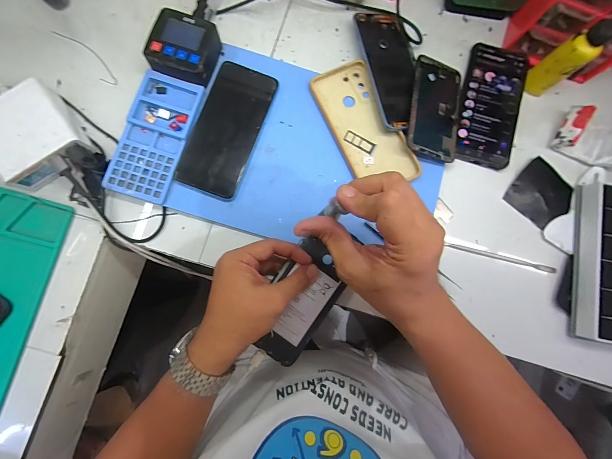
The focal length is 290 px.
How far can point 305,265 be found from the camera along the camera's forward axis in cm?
32.1

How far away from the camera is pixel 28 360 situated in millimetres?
319

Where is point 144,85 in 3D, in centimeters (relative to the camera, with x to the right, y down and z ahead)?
(-19.3, -17.2, 34.8)

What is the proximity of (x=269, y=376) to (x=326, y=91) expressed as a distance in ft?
1.25

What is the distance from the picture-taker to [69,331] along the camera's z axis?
1.074ft

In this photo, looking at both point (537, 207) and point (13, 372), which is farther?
point (537, 207)

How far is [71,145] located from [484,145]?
1.610 ft

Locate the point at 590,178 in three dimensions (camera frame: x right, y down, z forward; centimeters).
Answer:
(38.2, -6.8, 39.2)

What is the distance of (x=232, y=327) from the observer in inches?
10.47

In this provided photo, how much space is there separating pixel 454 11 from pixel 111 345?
68.0 cm

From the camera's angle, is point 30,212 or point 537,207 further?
point 537,207

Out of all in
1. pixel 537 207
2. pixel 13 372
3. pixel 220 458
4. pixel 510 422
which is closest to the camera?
pixel 220 458

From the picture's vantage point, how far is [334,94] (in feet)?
1.22

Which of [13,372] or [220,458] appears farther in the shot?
[13,372]

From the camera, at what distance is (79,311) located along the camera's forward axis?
1.095ft

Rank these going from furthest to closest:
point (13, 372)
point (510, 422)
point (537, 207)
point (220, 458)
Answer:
point (537, 207) > point (13, 372) > point (510, 422) > point (220, 458)

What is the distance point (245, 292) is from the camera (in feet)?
0.89

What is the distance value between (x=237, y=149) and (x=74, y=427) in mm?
433

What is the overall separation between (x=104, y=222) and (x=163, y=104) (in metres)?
0.15

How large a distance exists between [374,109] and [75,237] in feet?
1.29

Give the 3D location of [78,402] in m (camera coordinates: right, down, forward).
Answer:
(-0.302, 0.230, 0.388)

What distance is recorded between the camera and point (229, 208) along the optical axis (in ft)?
1.13

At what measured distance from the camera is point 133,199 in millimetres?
347
